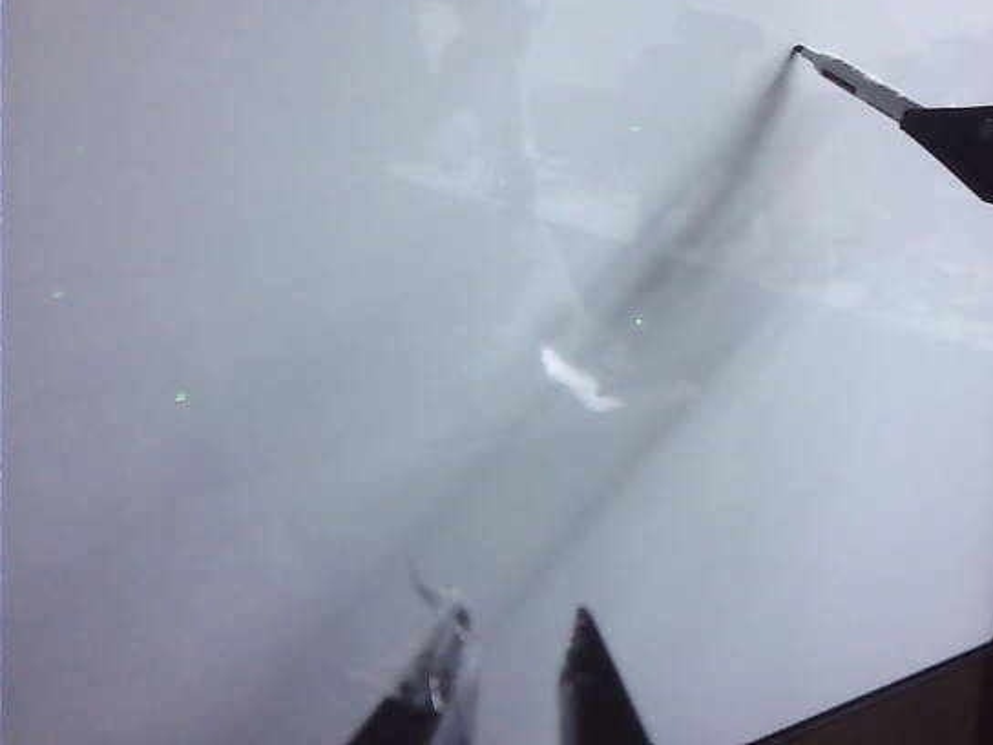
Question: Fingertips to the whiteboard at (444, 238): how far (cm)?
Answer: 37.0 centimetres

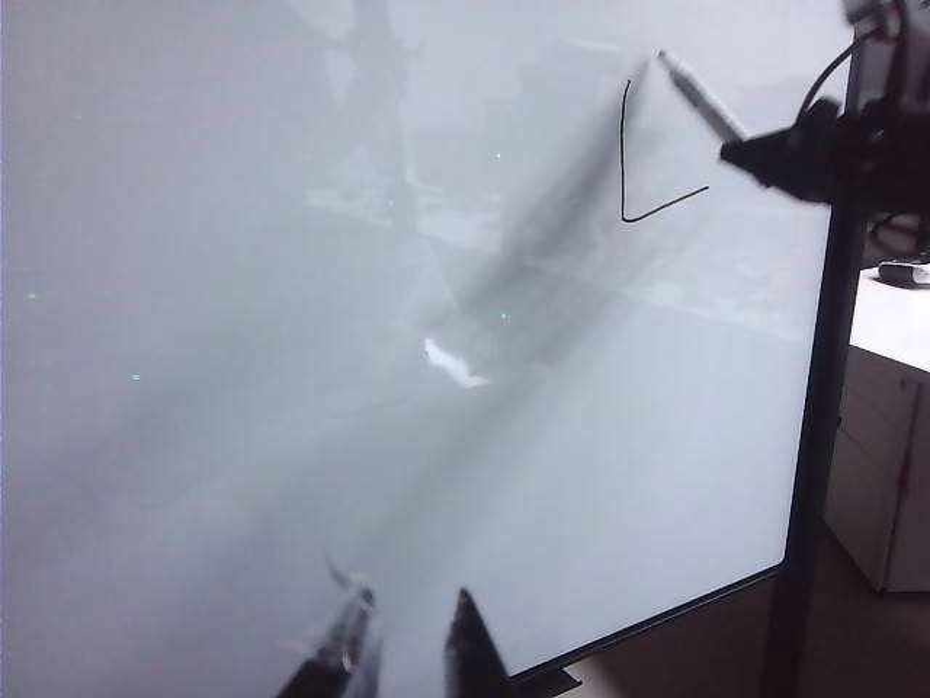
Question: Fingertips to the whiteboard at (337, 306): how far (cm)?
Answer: 37.0 centimetres

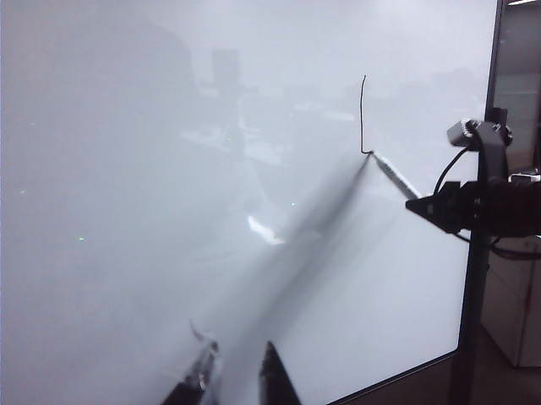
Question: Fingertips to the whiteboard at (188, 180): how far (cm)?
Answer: 36.6 centimetres

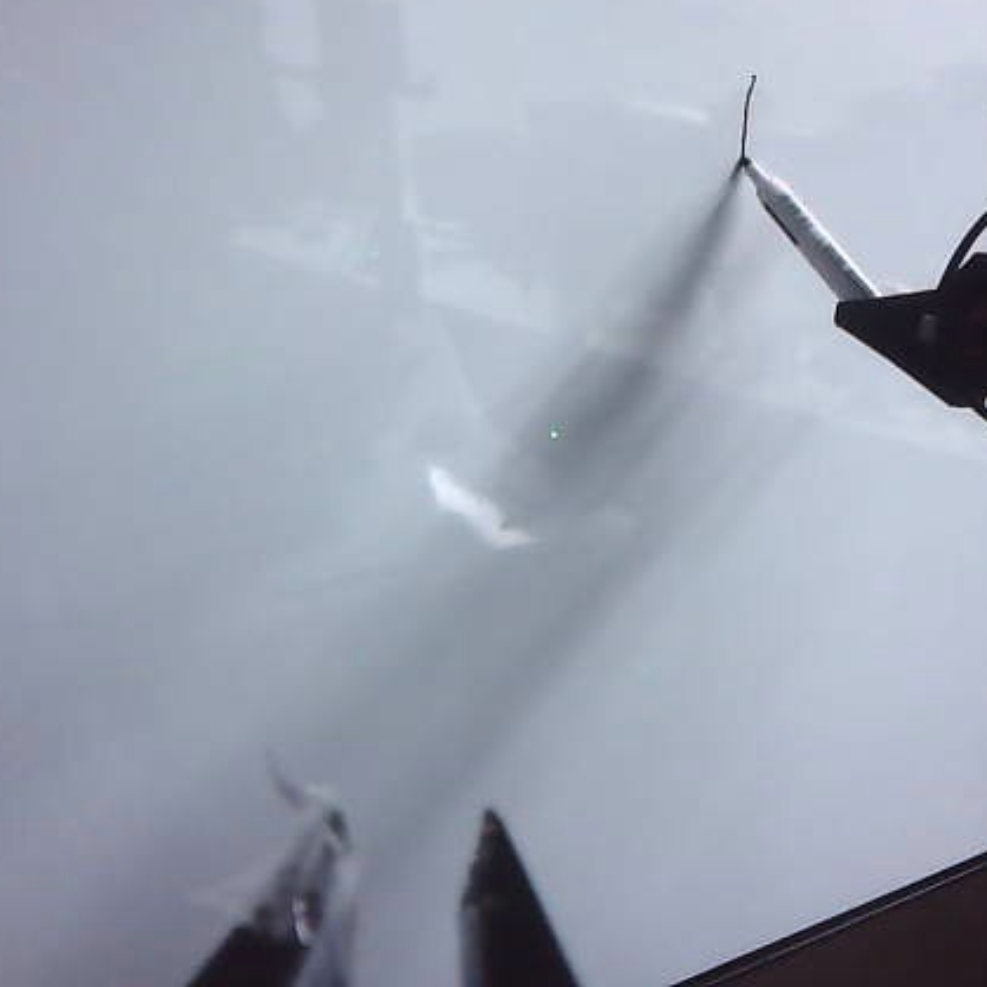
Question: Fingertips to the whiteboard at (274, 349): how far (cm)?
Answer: 36.7 centimetres

